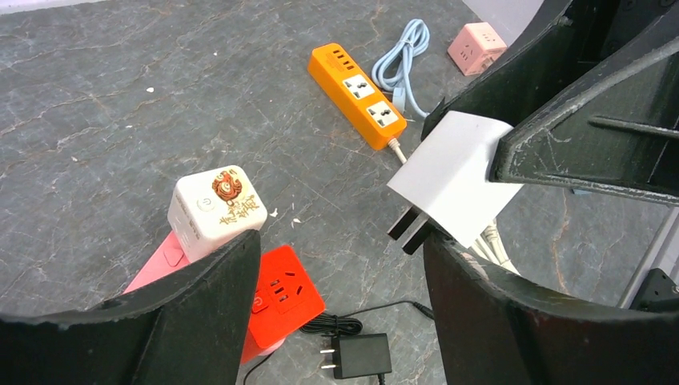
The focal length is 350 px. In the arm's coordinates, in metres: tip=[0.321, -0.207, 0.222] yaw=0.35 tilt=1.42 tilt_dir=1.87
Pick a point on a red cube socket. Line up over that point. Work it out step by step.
Red cube socket: at (288, 304)
Spot straight below the gripper: (294, 301)
Gap right in the image ≈ -0.004 m
Gap up in the image ≈ -0.002 m
Image right, in the arm's axes = (cos(yaw), sin(yaw)) = (cos(0.35), sin(0.35)) = (0.939, 0.343)
Image up, in the arm's axes = (-sin(yaw), cos(yaw)) = (-0.343, 0.939)
Move = gap right × image right + gap up × image up = -0.004 × (0.939, 0.343) + (-0.002) × (-0.343, 0.939) = (-0.003, -0.003) m
Target = tip + move = (0.321, -0.207) + (-0.003, -0.003) = (0.318, -0.210) m
Distance to move = √((-0.003)² + (-0.003)²) = 0.004 m
Lined up before the move (within 0.02 m)? 0.004 < 0.02, so yes
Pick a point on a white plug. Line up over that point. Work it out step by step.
White plug: at (218, 208)
Spot straight below the gripper: (294, 301)
Gap right in the image ≈ -0.062 m
Gap up in the image ≈ 0.063 m
Image right, in the arm's axes = (cos(yaw), sin(yaw)) = (cos(0.35), sin(0.35)) = (0.939, 0.343)
Image up, in the arm's axes = (-sin(yaw), cos(yaw)) = (-0.343, 0.939)
Move = gap right × image right + gap up × image up = -0.062 × (0.939, 0.343) + 0.063 × (-0.343, 0.939) = (-0.080, 0.038) m
Target = tip + move = (0.321, -0.207) + (-0.080, 0.038) = (0.241, -0.169) m
Distance to move = √((-0.080)² + 0.038²) = 0.089 m
Lined up before the move (within 0.02 m)? 0.089 ≥ 0.02, so no
